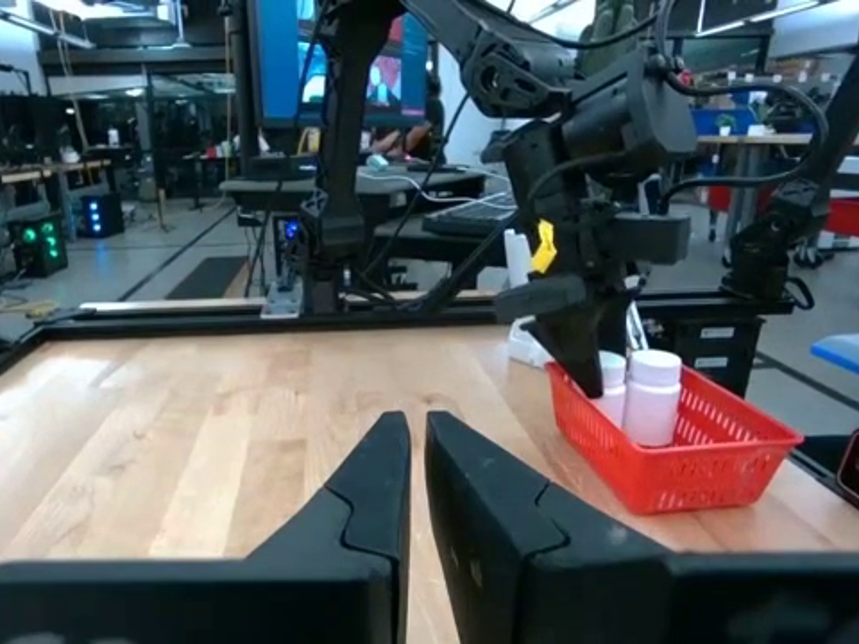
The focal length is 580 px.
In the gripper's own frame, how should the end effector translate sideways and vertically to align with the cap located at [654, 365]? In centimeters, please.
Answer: The gripper should go 21.2 cm to the right and 12.1 cm down.
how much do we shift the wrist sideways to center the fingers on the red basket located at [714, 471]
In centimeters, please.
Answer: 21.6 cm to the right, approximately.
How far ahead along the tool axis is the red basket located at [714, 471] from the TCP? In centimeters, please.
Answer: Still 21.7 cm.
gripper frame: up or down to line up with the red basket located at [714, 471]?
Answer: Move the gripper down.
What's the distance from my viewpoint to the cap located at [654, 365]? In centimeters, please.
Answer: Around 43.7 cm.
